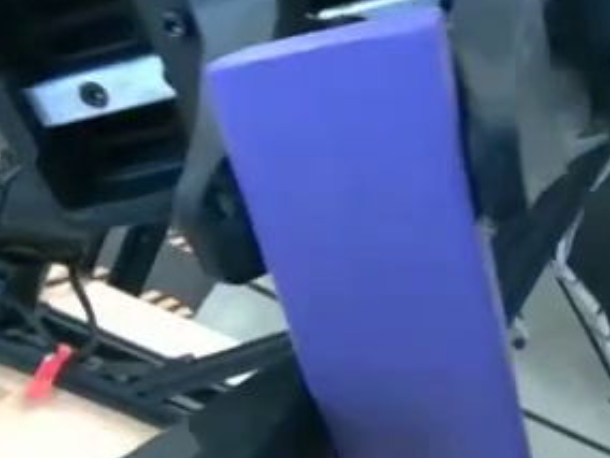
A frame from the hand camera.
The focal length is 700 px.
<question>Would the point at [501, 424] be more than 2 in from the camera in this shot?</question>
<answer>Yes.</answer>
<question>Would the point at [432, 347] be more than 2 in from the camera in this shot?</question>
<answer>Yes.</answer>
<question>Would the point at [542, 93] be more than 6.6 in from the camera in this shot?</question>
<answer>No.</answer>
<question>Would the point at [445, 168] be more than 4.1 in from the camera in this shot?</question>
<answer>No.</answer>
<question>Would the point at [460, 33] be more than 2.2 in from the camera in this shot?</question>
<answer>Yes.</answer>
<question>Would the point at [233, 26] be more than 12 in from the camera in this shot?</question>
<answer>No.</answer>
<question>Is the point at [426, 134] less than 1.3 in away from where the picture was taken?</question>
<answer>No.</answer>
